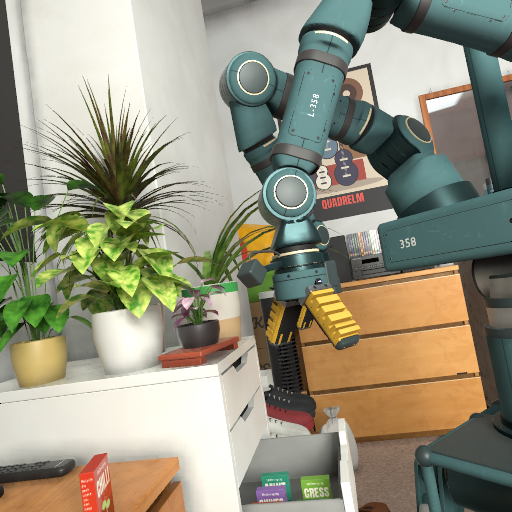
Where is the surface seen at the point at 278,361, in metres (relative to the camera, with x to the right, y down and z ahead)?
(0.109, 0.509, 1.950)

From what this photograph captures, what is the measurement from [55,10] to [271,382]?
1634 mm

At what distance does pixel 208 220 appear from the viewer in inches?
65.93

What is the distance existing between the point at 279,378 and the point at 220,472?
1.211m

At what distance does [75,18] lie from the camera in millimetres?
1278

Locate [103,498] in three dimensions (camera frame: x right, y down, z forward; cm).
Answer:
(-19.6, 31.1, 51.8)

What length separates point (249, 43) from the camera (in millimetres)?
2699

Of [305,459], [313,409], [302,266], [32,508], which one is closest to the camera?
[302,266]

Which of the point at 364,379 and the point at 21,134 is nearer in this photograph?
the point at 21,134

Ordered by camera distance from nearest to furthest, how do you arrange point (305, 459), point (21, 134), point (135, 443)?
point (135, 443) < point (305, 459) < point (21, 134)

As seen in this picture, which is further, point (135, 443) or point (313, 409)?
point (313, 409)

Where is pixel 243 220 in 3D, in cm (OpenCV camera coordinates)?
(-3.1, -8.8, 100.2)

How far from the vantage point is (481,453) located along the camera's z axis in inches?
26.18

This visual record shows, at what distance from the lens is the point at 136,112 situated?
4.013 ft

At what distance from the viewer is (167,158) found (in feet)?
4.350

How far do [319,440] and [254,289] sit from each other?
129.7 cm

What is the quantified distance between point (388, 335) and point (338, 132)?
138.5cm

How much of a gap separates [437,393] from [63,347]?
5.563 feet

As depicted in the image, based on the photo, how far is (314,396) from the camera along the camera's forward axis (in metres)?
2.008

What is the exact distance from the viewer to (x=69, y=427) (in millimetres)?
788

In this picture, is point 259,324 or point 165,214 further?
point 259,324

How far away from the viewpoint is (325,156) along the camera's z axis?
101.08 inches

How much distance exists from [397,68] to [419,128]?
196.2cm
